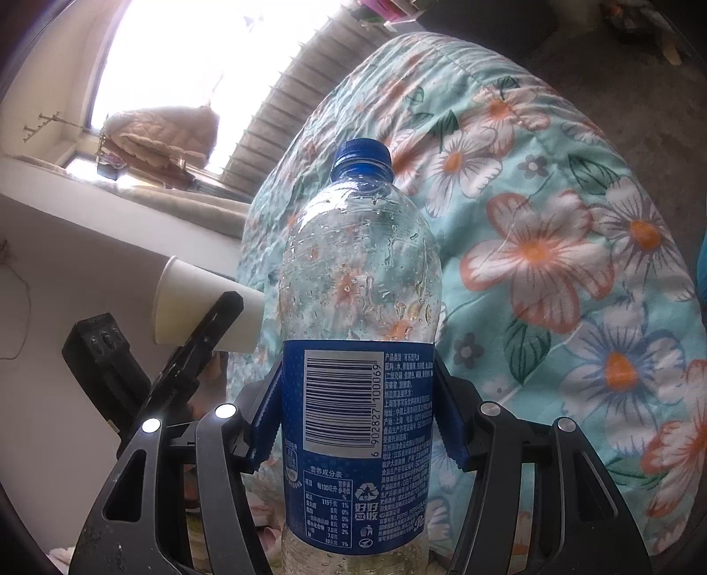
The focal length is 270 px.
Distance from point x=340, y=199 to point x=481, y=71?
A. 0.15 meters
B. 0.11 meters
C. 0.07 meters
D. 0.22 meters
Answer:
D
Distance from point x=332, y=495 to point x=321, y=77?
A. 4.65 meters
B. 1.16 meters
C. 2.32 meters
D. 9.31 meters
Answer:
C
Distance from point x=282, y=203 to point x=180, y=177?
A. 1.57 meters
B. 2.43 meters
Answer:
A
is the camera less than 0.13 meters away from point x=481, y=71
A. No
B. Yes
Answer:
A
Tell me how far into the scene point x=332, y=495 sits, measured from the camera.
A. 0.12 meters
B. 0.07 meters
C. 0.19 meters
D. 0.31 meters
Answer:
B
